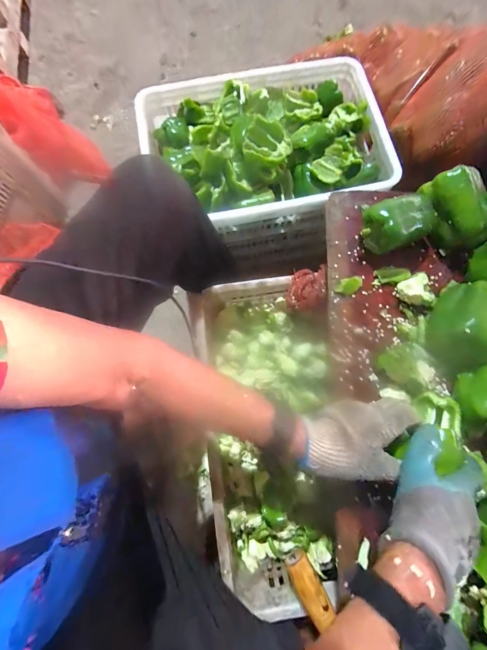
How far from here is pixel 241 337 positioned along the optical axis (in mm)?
583

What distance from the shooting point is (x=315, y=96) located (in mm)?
650

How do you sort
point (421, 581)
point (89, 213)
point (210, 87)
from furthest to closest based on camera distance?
point (210, 87)
point (89, 213)
point (421, 581)

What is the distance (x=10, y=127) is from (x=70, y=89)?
340 millimetres

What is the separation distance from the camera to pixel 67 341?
22.1 centimetres

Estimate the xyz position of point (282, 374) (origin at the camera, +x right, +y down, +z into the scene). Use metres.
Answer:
(0.076, 0.097, 0.549)

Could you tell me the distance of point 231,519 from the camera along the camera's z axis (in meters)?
0.470

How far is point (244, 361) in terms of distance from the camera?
55.9 cm

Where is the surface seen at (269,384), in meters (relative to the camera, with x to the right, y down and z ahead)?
(0.047, 0.107, 0.512)

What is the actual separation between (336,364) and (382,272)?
16.1cm

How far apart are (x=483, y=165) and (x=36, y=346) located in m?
0.761

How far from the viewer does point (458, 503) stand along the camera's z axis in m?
0.269

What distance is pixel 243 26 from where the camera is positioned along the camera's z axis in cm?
97.6

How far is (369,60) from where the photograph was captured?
0.735m

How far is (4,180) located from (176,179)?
531 mm

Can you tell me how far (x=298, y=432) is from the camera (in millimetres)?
313

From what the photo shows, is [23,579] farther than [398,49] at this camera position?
No

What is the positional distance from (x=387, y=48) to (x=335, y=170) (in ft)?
1.560

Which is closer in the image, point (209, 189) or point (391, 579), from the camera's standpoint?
point (391, 579)

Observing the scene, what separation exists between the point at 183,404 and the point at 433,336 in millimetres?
343

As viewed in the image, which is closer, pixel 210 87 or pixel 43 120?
pixel 210 87

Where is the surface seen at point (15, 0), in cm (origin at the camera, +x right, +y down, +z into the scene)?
(-78.6, -111.9, 93.2)

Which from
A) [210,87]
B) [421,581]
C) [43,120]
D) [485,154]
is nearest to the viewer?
[421,581]
